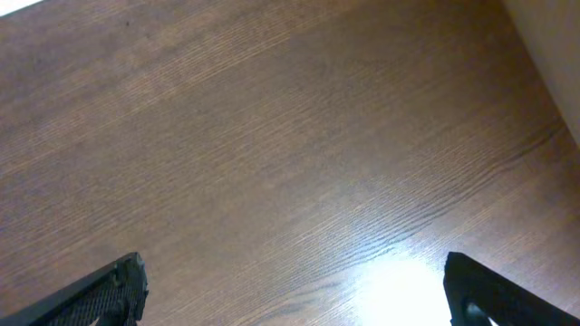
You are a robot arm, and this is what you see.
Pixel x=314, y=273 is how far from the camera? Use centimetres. about 32.5 centimetres
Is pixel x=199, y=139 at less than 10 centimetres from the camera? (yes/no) no
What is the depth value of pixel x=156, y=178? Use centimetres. about 30.7 centimetres
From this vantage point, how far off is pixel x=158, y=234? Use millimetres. about 305 millimetres
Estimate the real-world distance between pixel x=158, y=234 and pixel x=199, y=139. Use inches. about 4.2 inches
